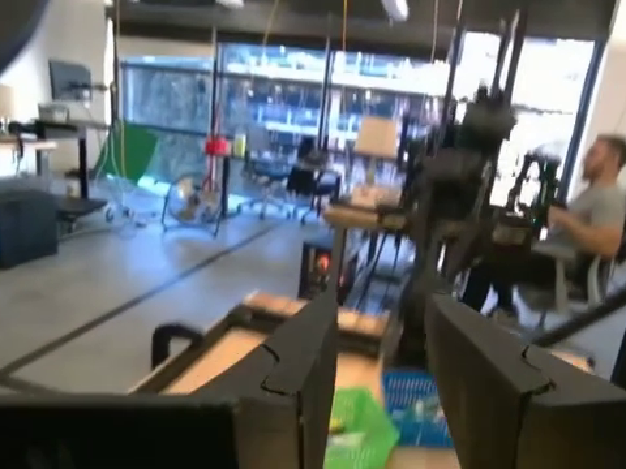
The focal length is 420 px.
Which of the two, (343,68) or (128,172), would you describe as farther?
(128,172)

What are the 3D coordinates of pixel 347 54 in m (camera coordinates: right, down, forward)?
(0.372, -1.915, 4.474)

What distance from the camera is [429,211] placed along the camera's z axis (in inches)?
19.32

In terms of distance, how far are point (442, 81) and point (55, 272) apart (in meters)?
3.830

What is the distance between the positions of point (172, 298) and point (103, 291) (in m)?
0.466

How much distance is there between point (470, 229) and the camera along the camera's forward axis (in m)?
0.465

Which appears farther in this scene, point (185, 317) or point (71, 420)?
point (185, 317)

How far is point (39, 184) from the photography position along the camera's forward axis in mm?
3512

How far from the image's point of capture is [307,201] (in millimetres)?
4671

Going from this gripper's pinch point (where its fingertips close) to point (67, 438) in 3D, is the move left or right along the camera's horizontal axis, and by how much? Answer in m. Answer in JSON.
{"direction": "left", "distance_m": 0.040}

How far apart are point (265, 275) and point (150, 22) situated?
3.479 metres

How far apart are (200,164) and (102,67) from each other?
143.3 centimetres

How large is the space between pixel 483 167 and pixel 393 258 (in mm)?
2966

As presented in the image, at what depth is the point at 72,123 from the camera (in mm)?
3864

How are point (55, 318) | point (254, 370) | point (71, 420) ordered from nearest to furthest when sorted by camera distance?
point (71, 420) < point (254, 370) < point (55, 318)

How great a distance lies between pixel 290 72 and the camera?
15.266ft

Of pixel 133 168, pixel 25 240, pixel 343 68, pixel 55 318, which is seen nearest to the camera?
pixel 55 318

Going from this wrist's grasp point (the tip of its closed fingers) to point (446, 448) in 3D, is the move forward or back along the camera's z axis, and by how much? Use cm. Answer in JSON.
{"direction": "forward", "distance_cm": 46.7}

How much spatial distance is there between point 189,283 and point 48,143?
1.684 m

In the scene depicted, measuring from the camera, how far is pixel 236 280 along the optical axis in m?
3.253

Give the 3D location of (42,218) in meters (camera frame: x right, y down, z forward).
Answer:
(-2.024, -0.121, 3.315)

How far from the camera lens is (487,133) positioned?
464 mm

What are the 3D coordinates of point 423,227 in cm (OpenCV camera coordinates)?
(13.1, -0.8, 49.2)

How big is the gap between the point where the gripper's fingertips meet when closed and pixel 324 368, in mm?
34

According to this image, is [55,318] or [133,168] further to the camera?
[133,168]

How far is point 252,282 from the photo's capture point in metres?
3.248

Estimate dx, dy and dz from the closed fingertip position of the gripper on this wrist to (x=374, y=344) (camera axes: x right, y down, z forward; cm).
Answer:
(10.4, 19.7, 71.7)
